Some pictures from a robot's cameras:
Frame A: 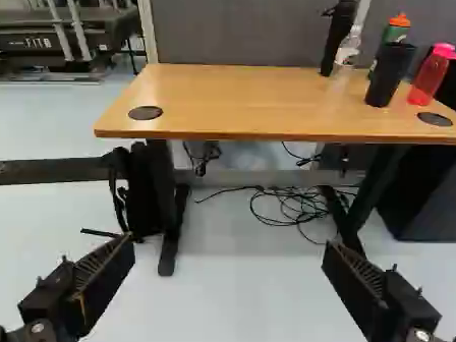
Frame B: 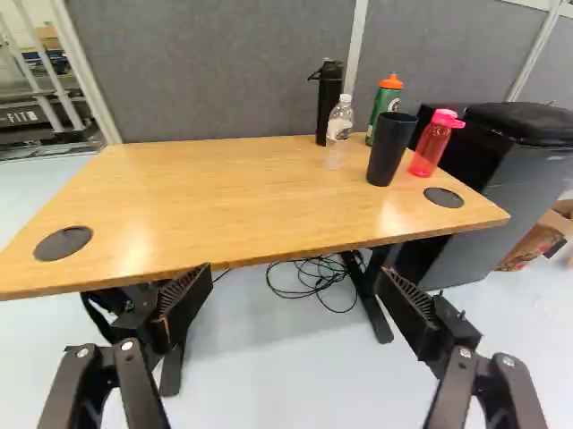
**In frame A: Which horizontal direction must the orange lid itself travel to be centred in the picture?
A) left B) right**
A

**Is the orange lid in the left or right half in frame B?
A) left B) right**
B

